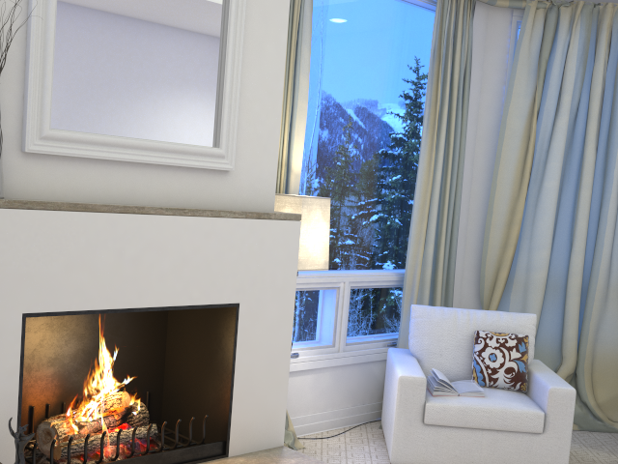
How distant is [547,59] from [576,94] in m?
0.26

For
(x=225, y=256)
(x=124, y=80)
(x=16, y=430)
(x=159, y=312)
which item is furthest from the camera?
(x=159, y=312)

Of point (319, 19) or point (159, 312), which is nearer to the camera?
point (159, 312)

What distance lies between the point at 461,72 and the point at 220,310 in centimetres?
220

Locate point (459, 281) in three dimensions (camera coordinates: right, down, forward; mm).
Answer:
(897, 297, 5081)

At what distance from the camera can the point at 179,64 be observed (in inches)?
122

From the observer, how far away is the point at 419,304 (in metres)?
4.28

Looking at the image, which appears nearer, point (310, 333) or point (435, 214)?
point (310, 333)

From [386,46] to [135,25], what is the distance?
1900 millimetres

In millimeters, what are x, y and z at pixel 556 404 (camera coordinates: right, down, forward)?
(1102, 766, 3755)

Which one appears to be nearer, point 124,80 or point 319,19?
point 124,80

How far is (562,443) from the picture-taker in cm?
376

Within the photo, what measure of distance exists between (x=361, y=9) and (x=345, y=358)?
179cm

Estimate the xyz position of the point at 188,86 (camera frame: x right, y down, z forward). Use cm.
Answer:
(-44, -53, 314)

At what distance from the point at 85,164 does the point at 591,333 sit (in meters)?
3.25

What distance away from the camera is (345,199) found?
4.45 metres

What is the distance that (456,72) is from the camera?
4727 mm

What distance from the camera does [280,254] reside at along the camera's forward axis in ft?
11.2

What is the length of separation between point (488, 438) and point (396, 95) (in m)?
1.90

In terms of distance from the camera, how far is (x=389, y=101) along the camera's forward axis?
462 cm

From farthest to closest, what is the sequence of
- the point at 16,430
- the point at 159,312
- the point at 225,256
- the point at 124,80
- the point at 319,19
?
1. the point at 319,19
2. the point at 159,312
3. the point at 225,256
4. the point at 124,80
5. the point at 16,430

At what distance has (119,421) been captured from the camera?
3239 mm

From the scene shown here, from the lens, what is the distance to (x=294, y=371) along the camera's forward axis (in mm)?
4205
